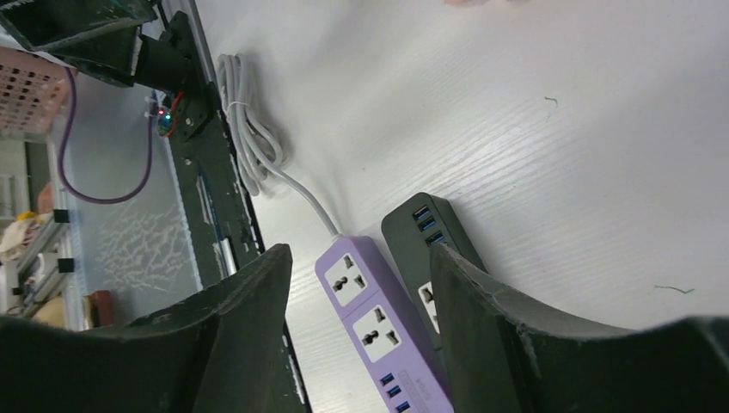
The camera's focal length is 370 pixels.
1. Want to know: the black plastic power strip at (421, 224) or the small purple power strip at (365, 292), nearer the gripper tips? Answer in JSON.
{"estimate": "black plastic power strip"}
